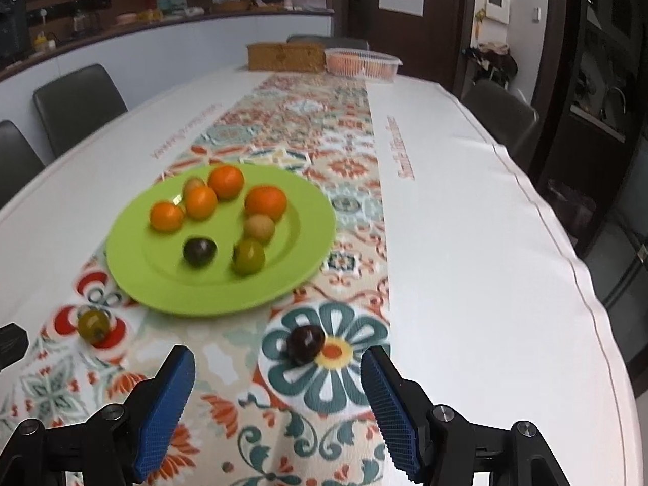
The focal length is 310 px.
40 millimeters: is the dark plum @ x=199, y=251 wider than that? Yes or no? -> No
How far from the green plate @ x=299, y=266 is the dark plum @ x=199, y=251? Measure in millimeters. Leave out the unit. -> 85
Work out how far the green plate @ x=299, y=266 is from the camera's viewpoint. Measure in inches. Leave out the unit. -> 10
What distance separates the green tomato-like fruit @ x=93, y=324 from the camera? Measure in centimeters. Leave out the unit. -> 21
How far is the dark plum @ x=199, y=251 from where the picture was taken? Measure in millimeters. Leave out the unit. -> 257
